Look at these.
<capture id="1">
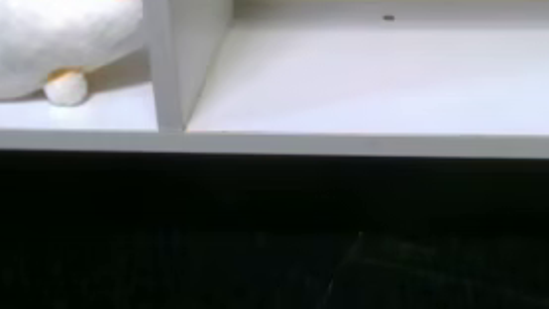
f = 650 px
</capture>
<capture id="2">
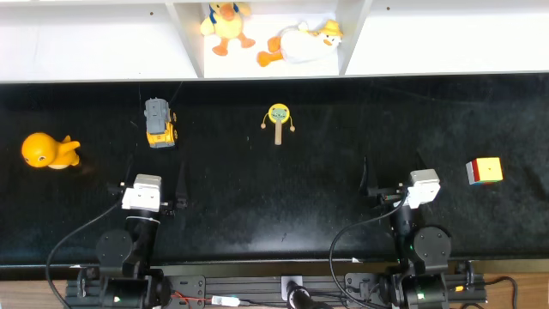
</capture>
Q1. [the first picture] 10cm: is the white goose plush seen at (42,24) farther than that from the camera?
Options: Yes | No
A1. Yes

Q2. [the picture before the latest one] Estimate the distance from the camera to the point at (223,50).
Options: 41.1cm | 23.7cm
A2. 41.1cm

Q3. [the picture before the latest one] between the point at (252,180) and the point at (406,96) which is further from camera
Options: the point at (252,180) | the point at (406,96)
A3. the point at (252,180)

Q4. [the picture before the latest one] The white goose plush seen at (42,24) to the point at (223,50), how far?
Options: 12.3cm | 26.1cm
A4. 12.3cm

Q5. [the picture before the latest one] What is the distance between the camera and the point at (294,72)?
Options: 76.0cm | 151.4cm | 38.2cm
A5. 38.2cm

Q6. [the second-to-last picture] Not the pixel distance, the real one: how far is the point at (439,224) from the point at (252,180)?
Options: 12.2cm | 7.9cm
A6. 12.2cm

